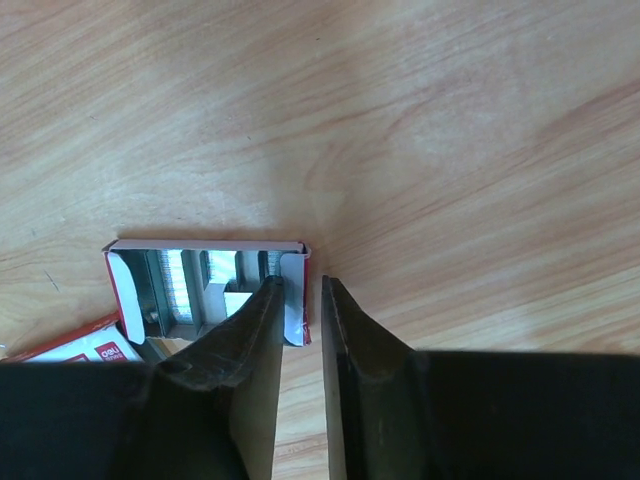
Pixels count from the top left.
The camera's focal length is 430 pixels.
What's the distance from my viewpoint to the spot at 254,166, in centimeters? approx. 13.7 cm
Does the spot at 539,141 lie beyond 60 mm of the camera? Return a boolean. true
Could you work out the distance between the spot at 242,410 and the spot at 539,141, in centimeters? approx. 11.6 cm
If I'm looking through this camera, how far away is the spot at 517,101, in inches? approx. 4.9 in
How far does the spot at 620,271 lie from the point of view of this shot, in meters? approx. 0.147 m
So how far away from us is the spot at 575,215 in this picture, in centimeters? approx. 13.9 cm
